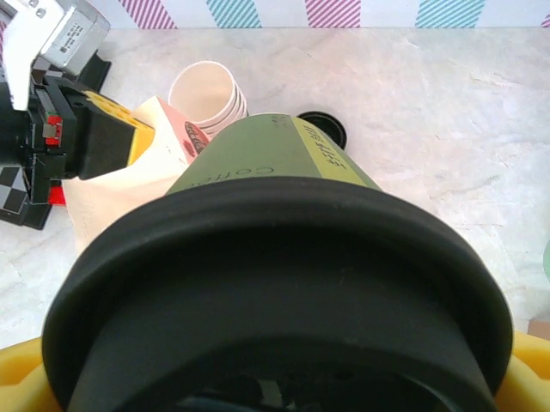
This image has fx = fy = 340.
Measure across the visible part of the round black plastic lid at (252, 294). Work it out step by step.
True size: about 8.0 cm
Edge pixels: (58, 294), (502, 294)
Size in pixels = 502 - 58 = 444 px
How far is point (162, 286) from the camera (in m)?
0.057
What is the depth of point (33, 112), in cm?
21.4
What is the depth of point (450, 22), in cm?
52.5
